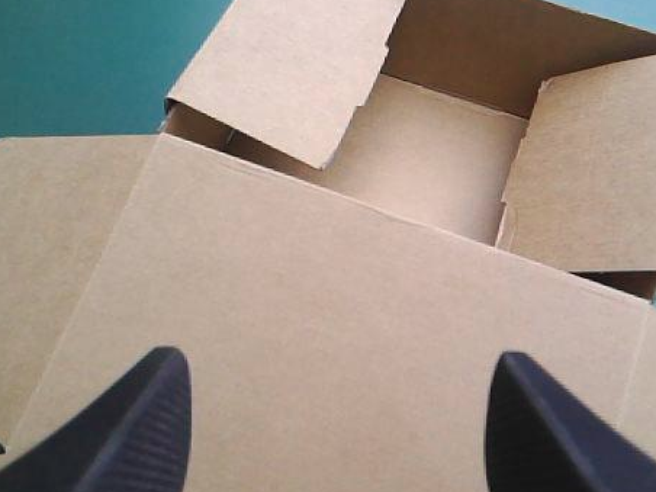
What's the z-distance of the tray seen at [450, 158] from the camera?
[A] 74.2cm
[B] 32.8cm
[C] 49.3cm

C

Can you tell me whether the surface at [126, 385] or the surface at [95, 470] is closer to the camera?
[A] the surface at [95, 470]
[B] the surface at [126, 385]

A

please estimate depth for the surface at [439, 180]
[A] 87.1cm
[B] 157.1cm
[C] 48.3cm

C

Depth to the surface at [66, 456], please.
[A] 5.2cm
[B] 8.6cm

B

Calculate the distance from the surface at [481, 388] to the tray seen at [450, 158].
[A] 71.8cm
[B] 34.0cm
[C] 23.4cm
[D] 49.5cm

C

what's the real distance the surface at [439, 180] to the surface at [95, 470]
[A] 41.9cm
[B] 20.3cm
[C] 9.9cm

A

